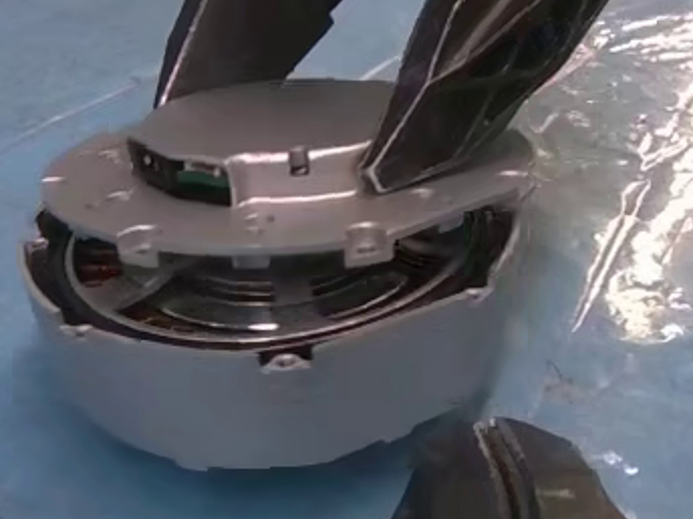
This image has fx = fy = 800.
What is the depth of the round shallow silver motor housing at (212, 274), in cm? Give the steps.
Actual size ~ 8.2 cm
Endpoints: (25, 274), (512, 274)
Size in pixels = 512 - 25 = 487 px
Distance from the camera = focal length * actual size / size in pixels = 800 * 8.2 / 487 = 13.5 cm
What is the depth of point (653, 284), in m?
0.204
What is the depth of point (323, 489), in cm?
14.8
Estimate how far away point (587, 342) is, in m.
0.186
